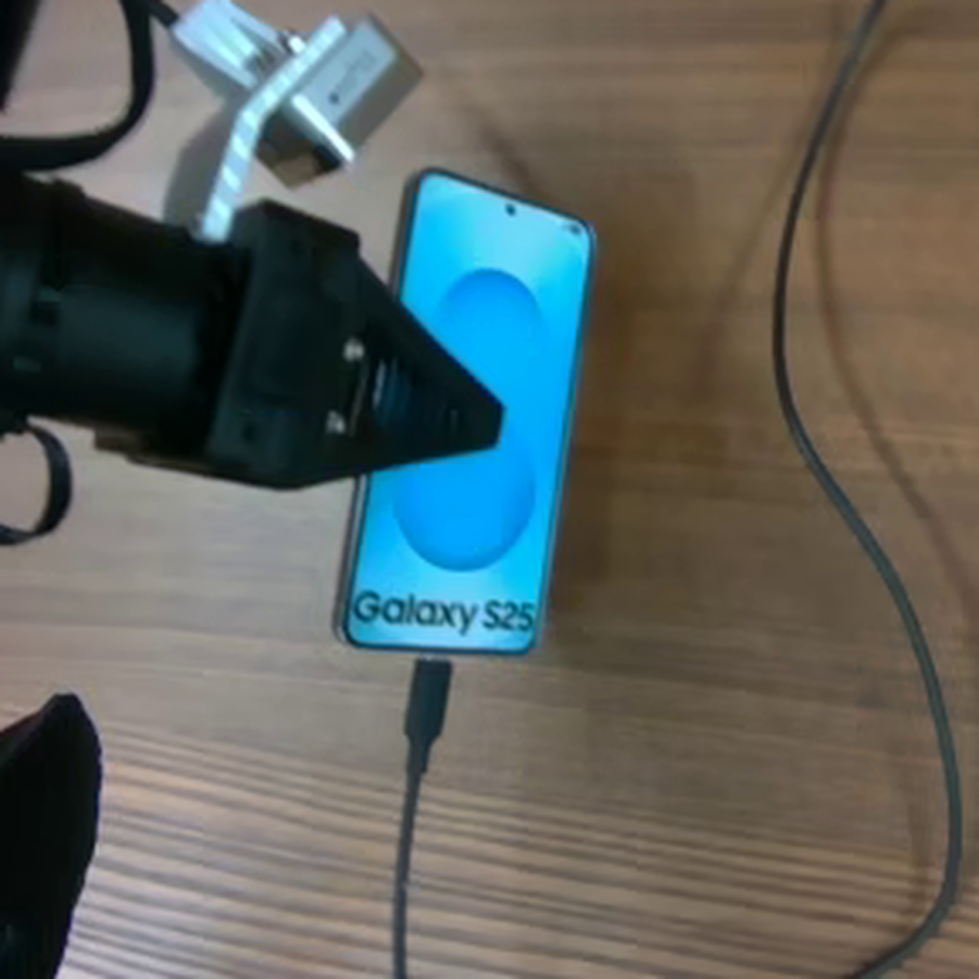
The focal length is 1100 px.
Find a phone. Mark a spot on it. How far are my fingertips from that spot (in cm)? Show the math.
Where the fingertips would meet: pixel (623, 769), depth ~ 9.5 cm
Phone: pixel (452, 519), depth ~ 34.6 cm
Ahead = object depth - fingertip depth = 34.6 - 9.5 = 25.1 cm
Right of the fingertips ~ -5.4 cm
Down from the fingertips ~ 1.4 cm
Total distance = sqrt(ahead**2 + right**2 + down**2) = sqrt(25.1**2 + (-5.4)**2 + 1.4**2) = 25.7 cm
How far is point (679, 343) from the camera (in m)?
0.396
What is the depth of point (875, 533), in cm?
37.1
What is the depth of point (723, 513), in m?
0.383
